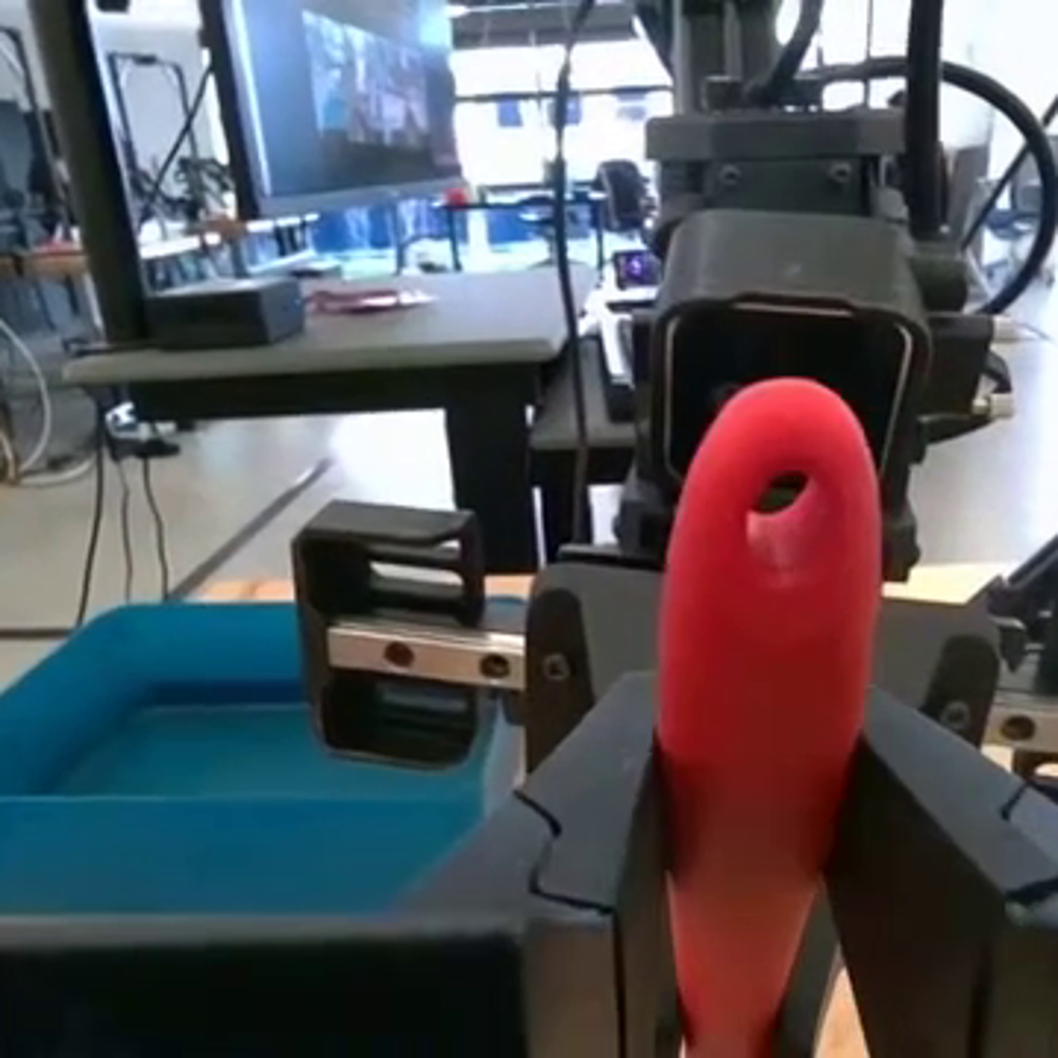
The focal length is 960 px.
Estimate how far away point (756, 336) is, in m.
0.17
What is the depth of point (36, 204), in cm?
426.5
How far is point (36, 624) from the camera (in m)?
2.58
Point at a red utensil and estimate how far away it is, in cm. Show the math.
Position in the image: (777, 574)
Edges: (658, 707), (857, 731)
Span in the image = √((857 − 658)² + (731 − 707)²) = 200 px
Physical span ≈ 1.7 cm
Depth = focal length × physical span / span in the image = 960 × 1.7 / 200 = 8.2 cm
